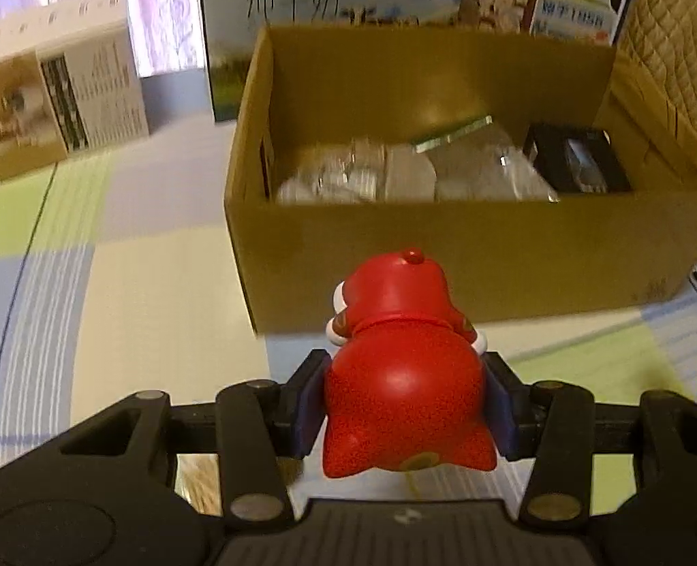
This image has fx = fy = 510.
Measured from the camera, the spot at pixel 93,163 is 45.6cm away.
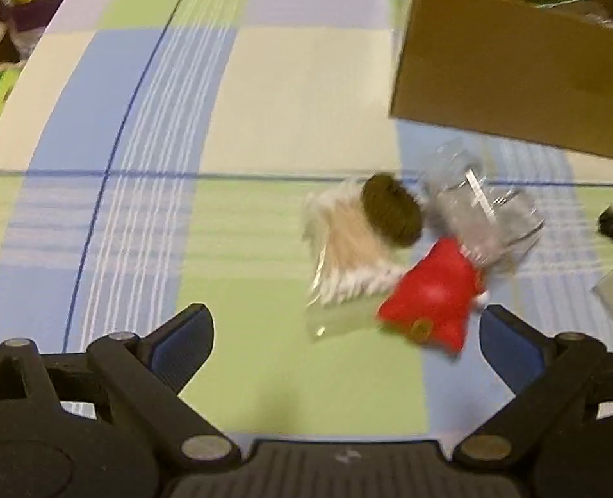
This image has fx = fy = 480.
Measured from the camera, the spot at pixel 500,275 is 29.8cm away.
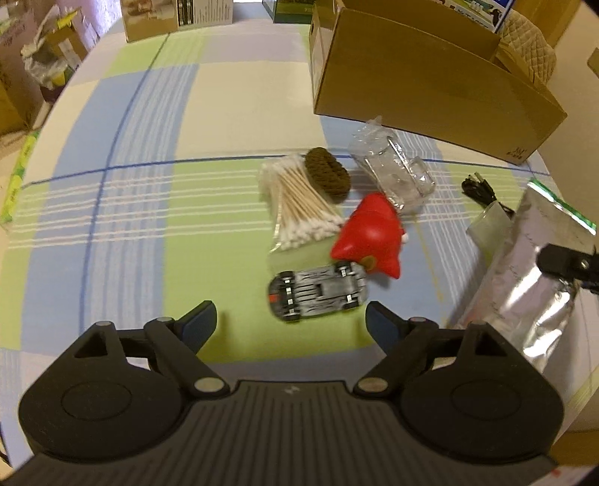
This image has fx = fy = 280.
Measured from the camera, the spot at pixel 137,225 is 20.0cm away.
